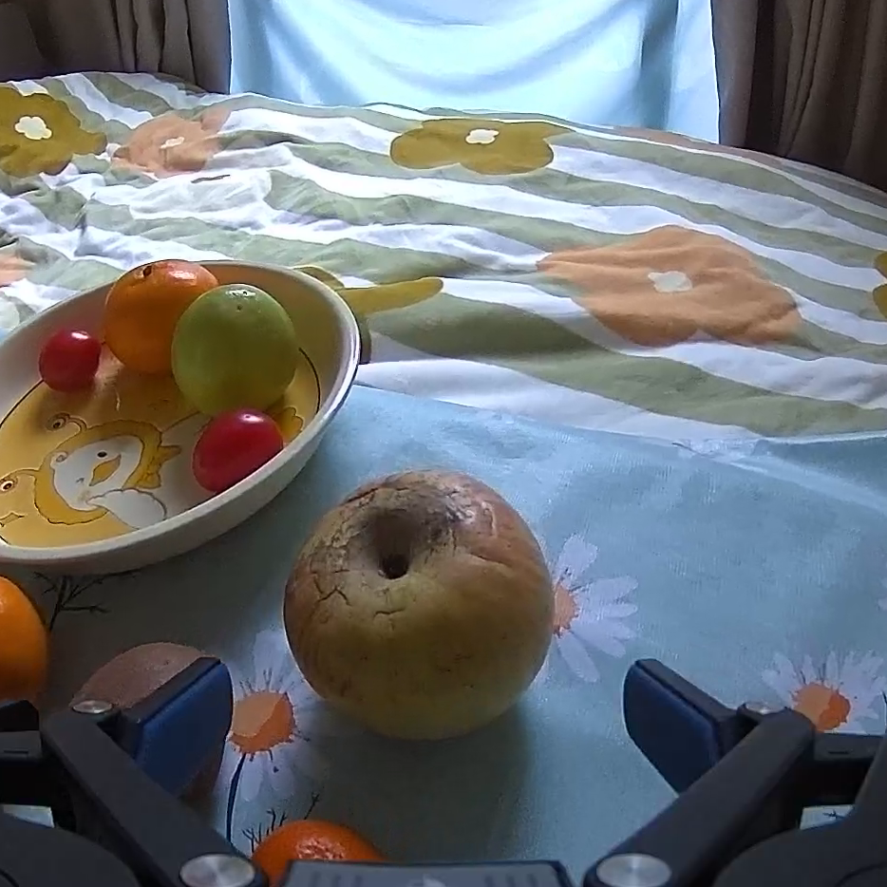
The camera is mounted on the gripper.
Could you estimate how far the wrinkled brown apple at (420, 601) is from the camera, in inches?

About 6 inches.

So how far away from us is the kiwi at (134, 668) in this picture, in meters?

The depth is 0.18 meters.

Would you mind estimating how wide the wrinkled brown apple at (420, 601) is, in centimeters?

Something like 7 centimeters.

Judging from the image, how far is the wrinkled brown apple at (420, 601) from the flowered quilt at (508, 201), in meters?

Roughly 0.82 meters.

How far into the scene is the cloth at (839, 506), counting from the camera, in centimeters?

Roughly 25 centimeters from the viewpoint.

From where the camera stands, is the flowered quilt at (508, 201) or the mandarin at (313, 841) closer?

The mandarin is the nearer one.

